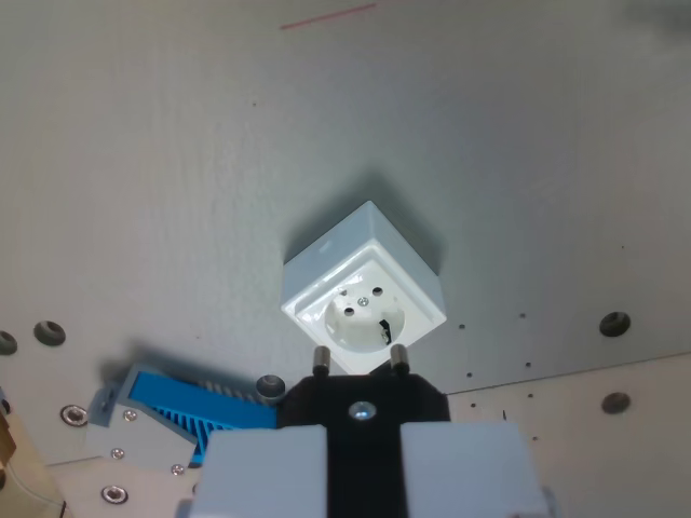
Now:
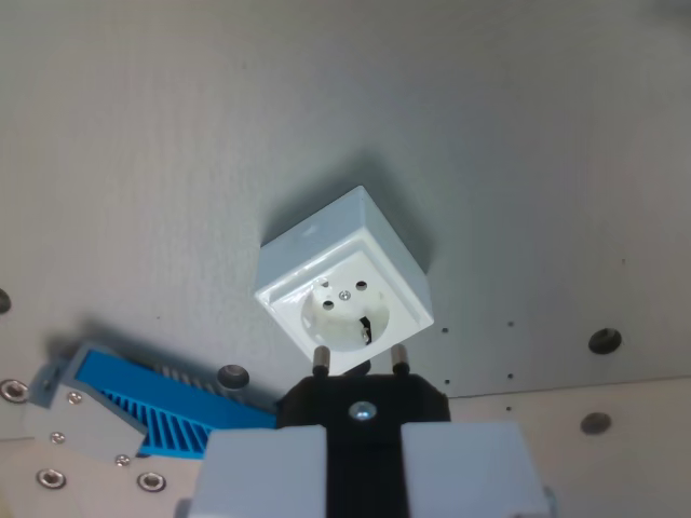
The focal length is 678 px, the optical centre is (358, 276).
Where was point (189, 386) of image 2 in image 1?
[231, 398]
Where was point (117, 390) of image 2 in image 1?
[167, 405]
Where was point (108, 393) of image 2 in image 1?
[159, 409]
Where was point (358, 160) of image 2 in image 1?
[365, 178]
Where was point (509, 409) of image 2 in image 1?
[530, 396]
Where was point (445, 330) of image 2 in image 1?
[462, 326]
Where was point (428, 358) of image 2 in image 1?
[448, 354]
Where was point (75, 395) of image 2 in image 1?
[130, 413]
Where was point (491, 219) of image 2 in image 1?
[493, 220]
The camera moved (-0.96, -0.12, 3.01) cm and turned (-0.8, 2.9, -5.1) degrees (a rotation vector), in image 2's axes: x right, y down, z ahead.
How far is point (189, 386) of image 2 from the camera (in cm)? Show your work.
In image 1: (231, 398)
Lens distortion: small
Corrected for the turn = (231, 398) rotated by (0.8, -2.9, 5.1) degrees = (185, 376)
Disparity in y = 376 − 386 = -10 px
Pixels from centre = 376 − 276 = 100 px
Depth = (focal length × move down − pixels from centre × move ahead) / disparity = (678 × (-0.12) − 100 × 3.01) / (-10) = (-81.36 − 301) / (-10) = -382.36 / (-10) = 38.2 cm
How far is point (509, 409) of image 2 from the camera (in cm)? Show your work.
In image 1: (530, 396)
Lens distortion: small
Corrected for the turn = (530, 396) rotated by (0.8, -2.9, 5.1) degrees = (483, 398)
Disparity in x = 483 − 509 = -26 px
Pixels from centre = 483 − 358 = 125 px
Depth = (focal length × move right − pixels from centre × move ahead) / disparity = (678 × (-0.96) − 125 × 3.01) / (-26) = (-650.88 − 376.25) / (-26) = -1027.13 / (-26) = 39.5 cm
